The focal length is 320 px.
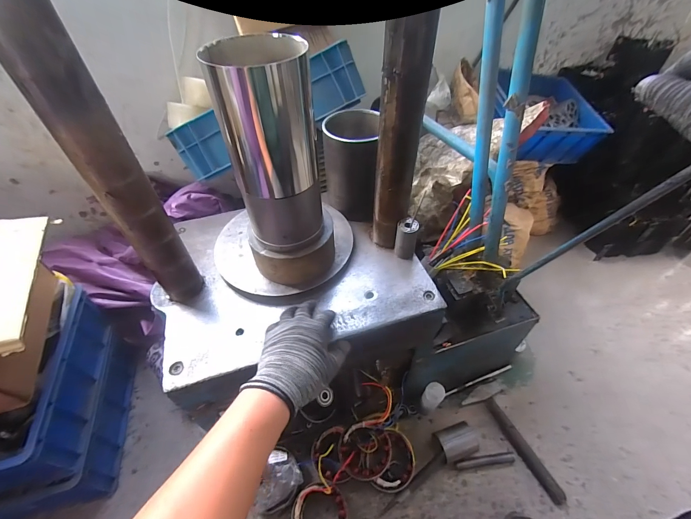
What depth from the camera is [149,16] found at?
0.846m

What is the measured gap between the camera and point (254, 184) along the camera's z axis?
0.452 m

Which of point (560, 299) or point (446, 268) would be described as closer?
point (446, 268)

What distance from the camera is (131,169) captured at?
0.409m

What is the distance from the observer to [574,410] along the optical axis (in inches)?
33.61

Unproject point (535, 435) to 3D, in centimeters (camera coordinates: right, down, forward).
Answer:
(47.2, 43.8, 80.5)

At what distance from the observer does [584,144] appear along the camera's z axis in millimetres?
1106

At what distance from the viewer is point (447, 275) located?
0.700 m

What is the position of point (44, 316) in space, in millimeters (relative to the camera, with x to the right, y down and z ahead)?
(-651, 123, 700)

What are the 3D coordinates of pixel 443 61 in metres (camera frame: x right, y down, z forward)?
(0.326, -0.658, 1.078)

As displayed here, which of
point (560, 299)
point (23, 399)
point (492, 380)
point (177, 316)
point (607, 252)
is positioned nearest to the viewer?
point (177, 316)

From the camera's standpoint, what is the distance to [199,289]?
0.577 metres

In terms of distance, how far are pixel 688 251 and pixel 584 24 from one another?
91.1 cm

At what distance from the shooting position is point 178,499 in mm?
278

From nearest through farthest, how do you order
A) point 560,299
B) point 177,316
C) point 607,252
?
point 177,316 < point 560,299 < point 607,252

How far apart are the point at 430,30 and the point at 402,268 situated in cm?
36.7

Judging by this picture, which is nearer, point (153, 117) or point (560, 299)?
point (153, 117)

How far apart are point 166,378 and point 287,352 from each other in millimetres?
216

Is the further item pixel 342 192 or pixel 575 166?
pixel 575 166

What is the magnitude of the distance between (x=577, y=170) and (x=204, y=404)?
139.3 centimetres

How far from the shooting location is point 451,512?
27.89 inches

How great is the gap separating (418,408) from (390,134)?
2.230 ft

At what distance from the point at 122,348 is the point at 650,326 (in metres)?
1.577
